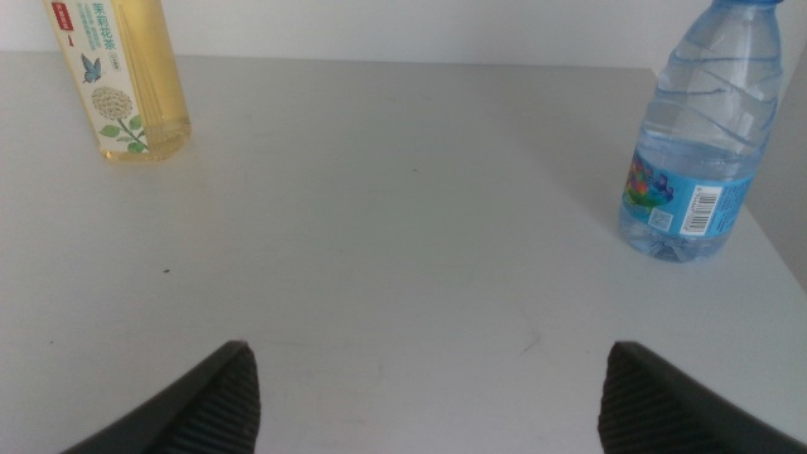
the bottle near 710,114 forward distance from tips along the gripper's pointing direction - 7.6 in
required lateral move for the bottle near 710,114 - right
